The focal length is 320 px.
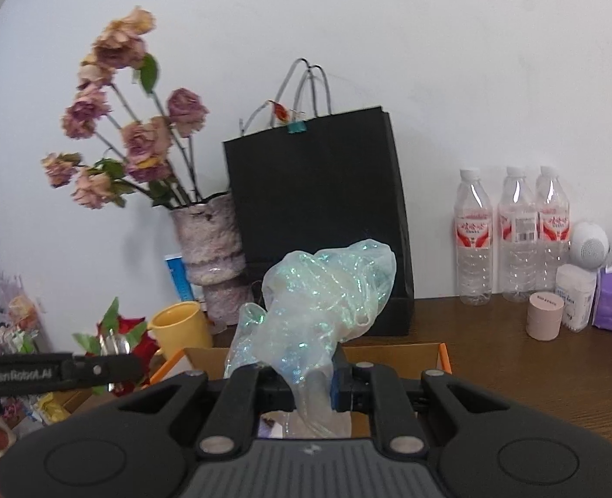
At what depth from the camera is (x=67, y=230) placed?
2.932ft

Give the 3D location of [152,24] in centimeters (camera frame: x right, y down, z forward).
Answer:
(-19.9, -29.5, 30.8)

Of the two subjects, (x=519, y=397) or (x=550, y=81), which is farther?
(x=550, y=81)

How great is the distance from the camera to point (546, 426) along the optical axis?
0.047 m

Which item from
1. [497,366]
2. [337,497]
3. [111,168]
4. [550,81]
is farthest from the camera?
[111,168]

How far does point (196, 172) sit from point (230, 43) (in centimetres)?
27.7

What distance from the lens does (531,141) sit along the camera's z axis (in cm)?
41.5

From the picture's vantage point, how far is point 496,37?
37.6 cm

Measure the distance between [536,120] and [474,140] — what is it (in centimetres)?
12.2

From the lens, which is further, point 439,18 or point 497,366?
point 439,18

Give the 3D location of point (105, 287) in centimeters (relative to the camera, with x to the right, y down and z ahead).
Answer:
(-65.3, 11.1, 89.9)

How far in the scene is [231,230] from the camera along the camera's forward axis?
567 millimetres

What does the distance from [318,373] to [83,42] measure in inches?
42.74

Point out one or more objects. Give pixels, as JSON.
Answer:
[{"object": "iridescent film", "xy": [318, 299]}]

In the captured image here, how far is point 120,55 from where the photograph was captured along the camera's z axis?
29.6cm

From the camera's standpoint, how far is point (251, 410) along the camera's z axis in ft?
0.226

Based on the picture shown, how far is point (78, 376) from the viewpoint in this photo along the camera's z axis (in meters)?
0.117

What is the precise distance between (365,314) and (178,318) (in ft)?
1.604
